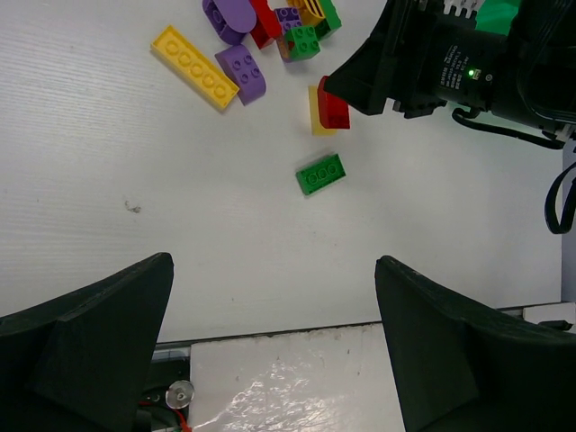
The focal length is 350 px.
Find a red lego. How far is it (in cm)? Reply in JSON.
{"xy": [335, 112], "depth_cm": 41.6}
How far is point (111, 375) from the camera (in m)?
0.098
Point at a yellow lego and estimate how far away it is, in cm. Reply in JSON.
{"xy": [175, 49], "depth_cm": 36.2}
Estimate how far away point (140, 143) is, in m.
0.356
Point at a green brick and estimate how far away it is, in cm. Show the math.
Location: (320, 175)
Edge pixels: (315, 162), (326, 185)
Span in pixels = √((326 − 315)² + (185 − 162)²) = 25 px
Actual span ≈ 3.2 cm
Depth = focal length × actual span ÷ span in pixels = 350 × 3.2 ÷ 25 = 44.8 cm
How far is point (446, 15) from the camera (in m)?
0.266
